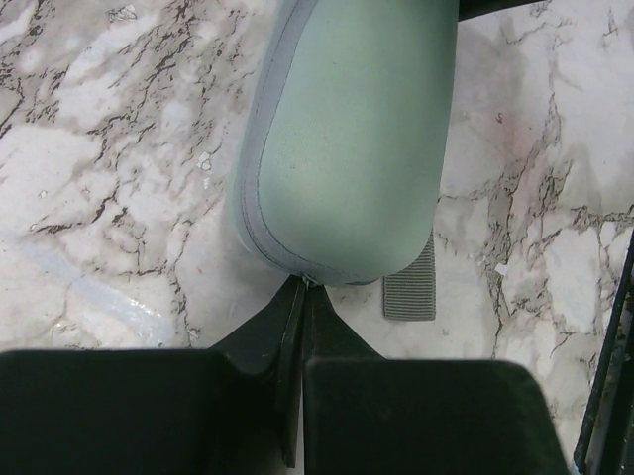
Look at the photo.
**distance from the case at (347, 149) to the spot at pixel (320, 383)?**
~89 mm

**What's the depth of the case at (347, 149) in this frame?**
~113 mm

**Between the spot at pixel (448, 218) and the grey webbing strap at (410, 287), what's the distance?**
~41 mm

